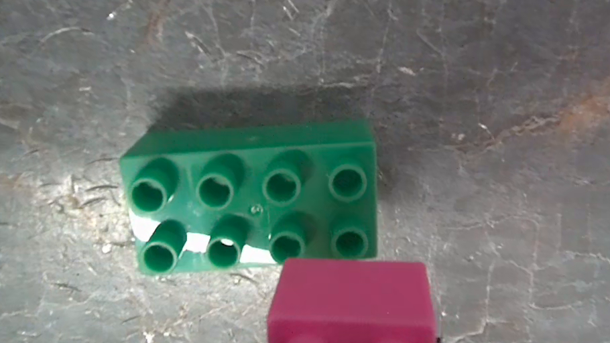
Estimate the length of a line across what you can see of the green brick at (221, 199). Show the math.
True span ≈ 6.2 cm
Endpoints: (127, 204), (376, 191)
Span in the image = sqrt((376 - 127)^2 + (204 - 191)^2) = 249 px
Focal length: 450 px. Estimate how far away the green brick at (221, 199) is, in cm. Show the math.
Depth = focal length * true span / span in the image = 450 * 6.2 / 249 = 11.2 cm
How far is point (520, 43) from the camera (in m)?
0.13
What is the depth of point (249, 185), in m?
0.11
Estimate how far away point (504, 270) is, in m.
0.15
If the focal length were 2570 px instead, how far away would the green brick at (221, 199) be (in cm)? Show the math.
Depth = focal length * true span / span in the image = 2570 * 6.2 / 249 = 64.0 cm
